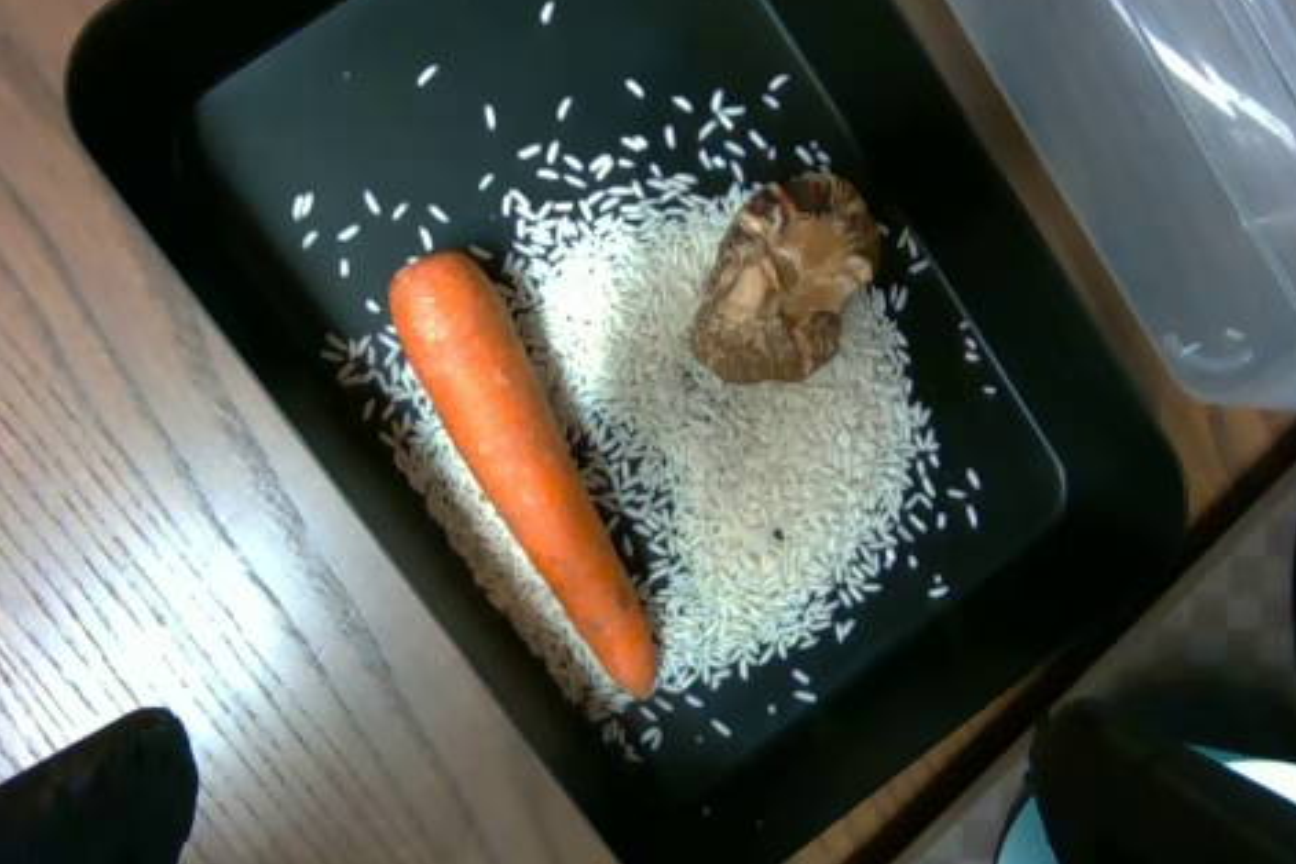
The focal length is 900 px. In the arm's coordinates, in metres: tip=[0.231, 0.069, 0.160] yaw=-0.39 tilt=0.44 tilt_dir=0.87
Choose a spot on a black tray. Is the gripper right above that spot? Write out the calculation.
Black tray: at (246, 103)
Where the gripper would land: (535, 540)
Gap right in the picture ≈ -0.080 m
Gap up in the picture ≈ 0.118 m
Picture right, in the arm's axes = (cos(yaw), sin(yaw)) = (cos(-0.39), sin(-0.39)) = (0.925, -0.380)
Picture up, in the arm's axes = (-sin(yaw), cos(yaw)) = (0.380, 0.925)
Move = gap right × picture right + gap up × picture up = -0.080 × (0.925, -0.380) + 0.118 × (0.380, 0.925) = (-0.029, 0.140) m
New position = tip + move = (0.231, 0.069) + (-0.029, 0.140) = (0.202, 0.209) m
Length of the move = √((-0.029)² + 0.140²) = 0.143 m
Lined up (within 0.02 m)? 0.143 ≥ 0.02, so no
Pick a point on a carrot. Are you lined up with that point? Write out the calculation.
Carrot: at (455, 323)
Where the gripper would land: (535, 540)
Gap right in the picture ≈ -0.021 m
Gap up in the picture ≈ 0.056 m
Picture right, in the arm's axes = (cos(yaw), sin(yaw)) = (cos(-0.39), sin(-0.39)) = (0.925, -0.380)
Picture up, in the arm's axes = (-sin(yaw), cos(yaw)) = (0.380, 0.925)
Move = gap right × picture right + gap up × picture up = -0.021 × (0.925, -0.380) + 0.056 × (0.380, 0.925) = (0.002, 0.060) m
New position = tip + move = (0.231, 0.069) + (0.002, 0.060) = (0.233, 0.129) m
Length of the move = √(0.002² + 0.060²) = 0.060 m
Lined up (within 0.02 m)? 0.060 ≥ 0.02, so no
